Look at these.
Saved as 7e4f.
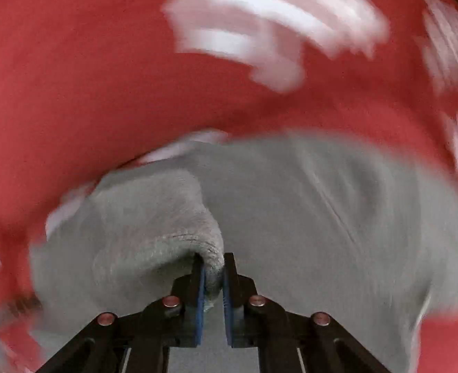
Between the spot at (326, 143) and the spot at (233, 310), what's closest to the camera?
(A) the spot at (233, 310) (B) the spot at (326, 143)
(A)
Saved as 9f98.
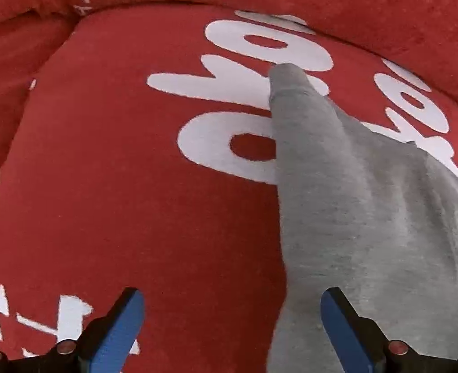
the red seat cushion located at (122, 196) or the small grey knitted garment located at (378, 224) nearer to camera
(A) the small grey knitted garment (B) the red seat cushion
(A)
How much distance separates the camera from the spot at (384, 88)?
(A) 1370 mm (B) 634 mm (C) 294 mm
(C)
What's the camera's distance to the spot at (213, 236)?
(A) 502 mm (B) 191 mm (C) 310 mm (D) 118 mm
(B)
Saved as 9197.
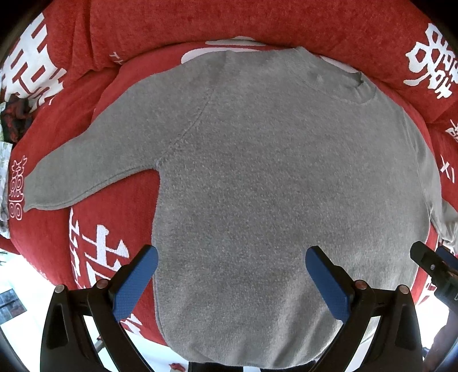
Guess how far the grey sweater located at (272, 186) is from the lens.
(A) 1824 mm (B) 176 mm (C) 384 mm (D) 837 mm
(B)
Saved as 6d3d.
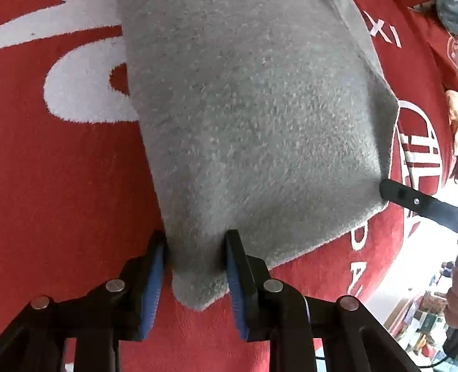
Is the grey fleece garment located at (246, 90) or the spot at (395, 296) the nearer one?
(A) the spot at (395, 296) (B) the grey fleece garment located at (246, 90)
(B)
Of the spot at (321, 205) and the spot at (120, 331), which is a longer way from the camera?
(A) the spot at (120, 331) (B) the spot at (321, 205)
(B)
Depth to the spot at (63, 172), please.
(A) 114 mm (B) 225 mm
(A)
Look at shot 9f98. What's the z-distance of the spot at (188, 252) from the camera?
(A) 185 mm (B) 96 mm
(A)
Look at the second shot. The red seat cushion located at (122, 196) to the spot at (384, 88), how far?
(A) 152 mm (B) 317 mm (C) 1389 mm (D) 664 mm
(B)
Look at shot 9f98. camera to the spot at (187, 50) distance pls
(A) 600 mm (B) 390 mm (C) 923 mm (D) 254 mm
(D)
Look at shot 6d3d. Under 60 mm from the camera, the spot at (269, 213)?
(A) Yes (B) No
(B)
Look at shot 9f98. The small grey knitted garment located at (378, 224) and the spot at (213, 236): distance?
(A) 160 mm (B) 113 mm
(B)
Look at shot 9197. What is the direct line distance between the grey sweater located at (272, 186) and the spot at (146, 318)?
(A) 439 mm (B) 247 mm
(B)
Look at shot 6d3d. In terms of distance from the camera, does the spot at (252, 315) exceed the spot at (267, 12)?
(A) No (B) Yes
(A)
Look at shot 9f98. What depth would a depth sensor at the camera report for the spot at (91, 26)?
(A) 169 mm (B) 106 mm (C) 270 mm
(C)
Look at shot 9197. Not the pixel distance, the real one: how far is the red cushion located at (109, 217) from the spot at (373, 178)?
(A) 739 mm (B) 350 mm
(B)
